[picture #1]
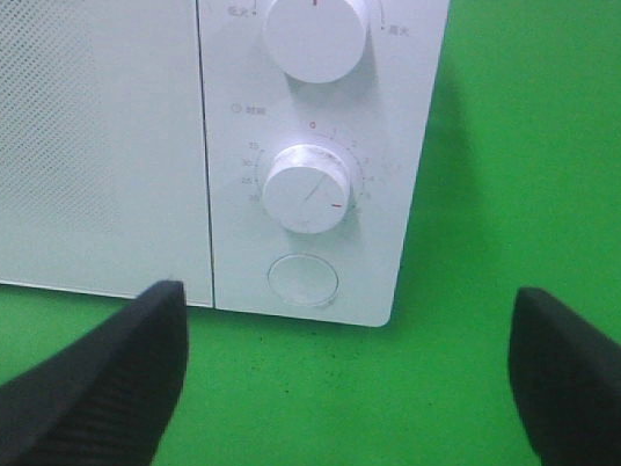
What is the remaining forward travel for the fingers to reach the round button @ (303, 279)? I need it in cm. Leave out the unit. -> 15.0
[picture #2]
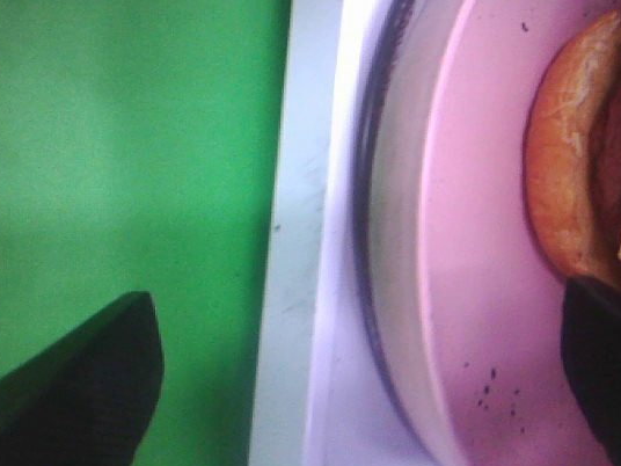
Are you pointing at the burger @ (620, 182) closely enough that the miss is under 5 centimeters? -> no
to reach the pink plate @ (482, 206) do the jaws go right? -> yes
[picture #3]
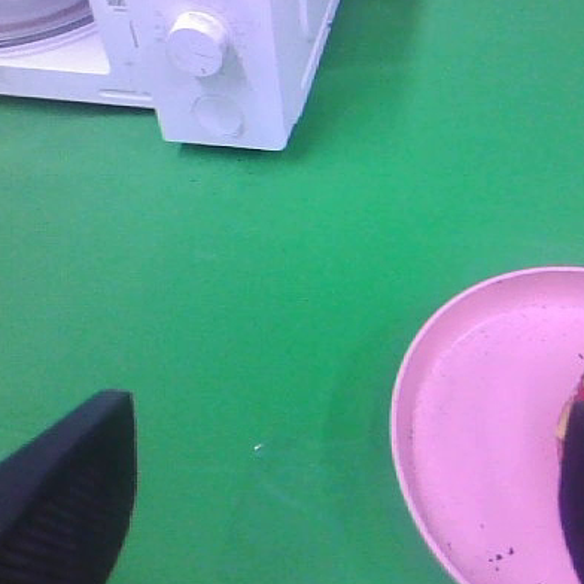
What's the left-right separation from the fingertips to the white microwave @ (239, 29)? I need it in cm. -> left 6.4
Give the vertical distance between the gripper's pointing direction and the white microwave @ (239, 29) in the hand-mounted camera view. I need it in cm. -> up 3.8
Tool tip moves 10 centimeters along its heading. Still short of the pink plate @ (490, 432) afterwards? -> yes
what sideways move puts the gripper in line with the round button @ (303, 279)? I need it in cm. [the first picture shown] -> left 2.2
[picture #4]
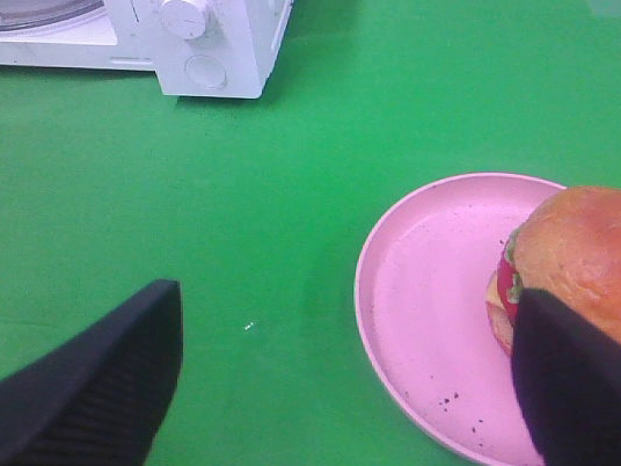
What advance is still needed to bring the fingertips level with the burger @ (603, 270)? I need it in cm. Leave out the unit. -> 16.4
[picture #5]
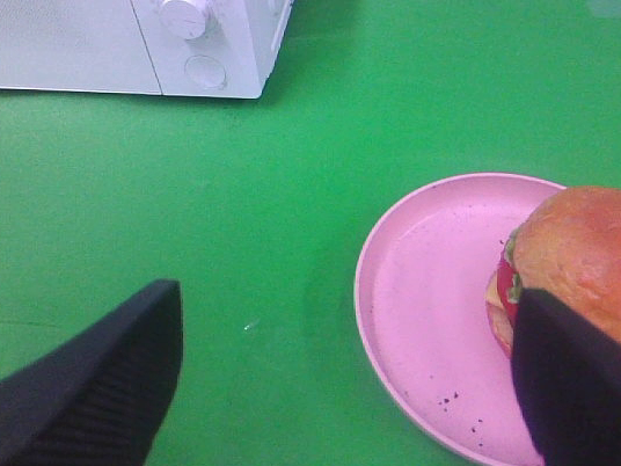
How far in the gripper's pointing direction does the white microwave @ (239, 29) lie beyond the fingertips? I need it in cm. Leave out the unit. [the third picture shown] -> 37.6
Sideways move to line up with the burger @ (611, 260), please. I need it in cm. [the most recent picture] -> right 13.9
